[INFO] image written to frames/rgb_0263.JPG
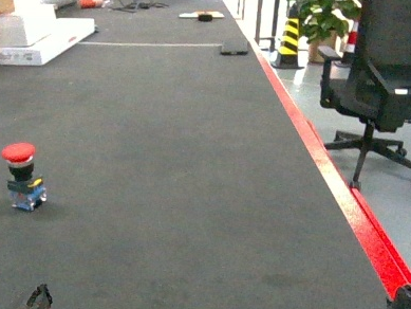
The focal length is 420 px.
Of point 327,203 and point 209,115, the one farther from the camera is point 209,115.
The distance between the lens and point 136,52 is 137.3 cm.
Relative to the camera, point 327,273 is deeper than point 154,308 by 6.1 cm.
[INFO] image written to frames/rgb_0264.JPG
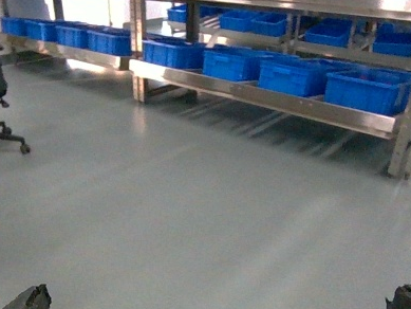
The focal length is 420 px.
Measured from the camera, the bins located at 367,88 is 223.7 cm away.
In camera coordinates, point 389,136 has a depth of 220.8 cm.
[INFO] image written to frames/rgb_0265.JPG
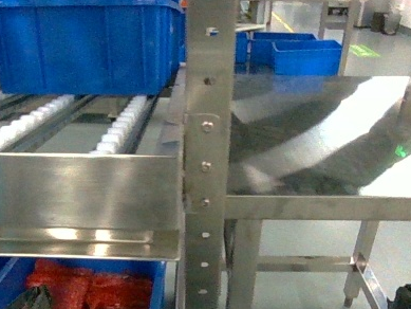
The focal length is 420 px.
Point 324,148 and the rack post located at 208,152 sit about 29.9 cm from each other.
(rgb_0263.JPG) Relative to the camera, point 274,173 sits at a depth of 64.9 cm.
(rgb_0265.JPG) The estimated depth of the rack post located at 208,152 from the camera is 48.7 cm.
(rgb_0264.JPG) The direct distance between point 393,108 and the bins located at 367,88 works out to 18.9 cm.
